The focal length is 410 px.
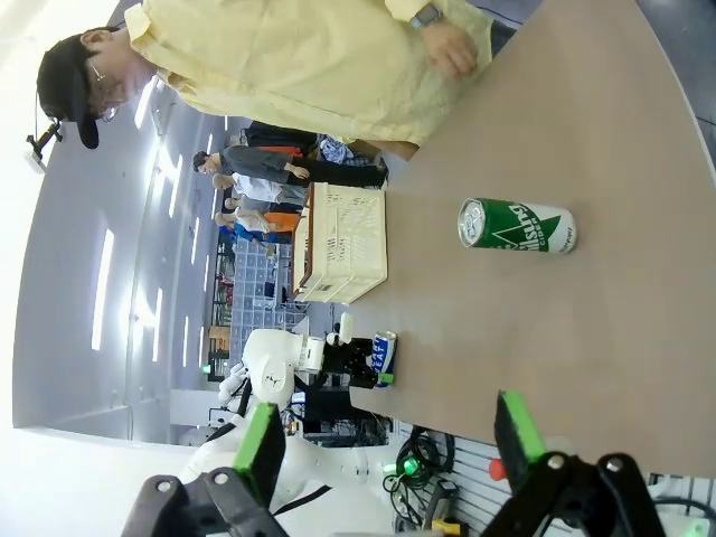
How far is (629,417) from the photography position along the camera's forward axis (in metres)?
0.333

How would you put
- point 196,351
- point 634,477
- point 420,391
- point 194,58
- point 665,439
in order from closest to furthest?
point 634,477
point 665,439
point 194,58
point 420,391
point 196,351

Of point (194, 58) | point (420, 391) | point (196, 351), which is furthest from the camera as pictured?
point (196, 351)

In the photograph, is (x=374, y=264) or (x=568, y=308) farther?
(x=374, y=264)

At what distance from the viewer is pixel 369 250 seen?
1.046 meters

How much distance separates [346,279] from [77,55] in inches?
32.05

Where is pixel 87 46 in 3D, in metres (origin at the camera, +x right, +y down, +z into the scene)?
(-0.503, -0.454, 0.576)

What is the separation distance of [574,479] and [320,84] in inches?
30.22

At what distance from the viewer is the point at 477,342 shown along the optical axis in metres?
0.690

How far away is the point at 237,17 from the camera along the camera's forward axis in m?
0.593

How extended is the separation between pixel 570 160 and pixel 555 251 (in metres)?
0.127

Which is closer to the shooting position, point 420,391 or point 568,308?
point 568,308

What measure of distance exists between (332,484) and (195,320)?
435.0cm

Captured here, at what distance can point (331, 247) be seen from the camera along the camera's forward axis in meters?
1.021

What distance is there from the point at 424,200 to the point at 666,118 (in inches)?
26.78

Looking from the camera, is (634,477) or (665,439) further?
(665,439)

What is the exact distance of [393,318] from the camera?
1.134 metres

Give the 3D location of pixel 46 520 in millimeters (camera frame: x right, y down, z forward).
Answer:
(-1127, 894, 1010)

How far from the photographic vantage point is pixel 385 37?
0.654 meters

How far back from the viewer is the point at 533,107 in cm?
53.0

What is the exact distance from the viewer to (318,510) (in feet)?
3.709

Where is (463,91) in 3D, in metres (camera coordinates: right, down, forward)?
(0.241, -0.398, 0.768)

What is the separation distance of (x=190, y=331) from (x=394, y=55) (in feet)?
15.850
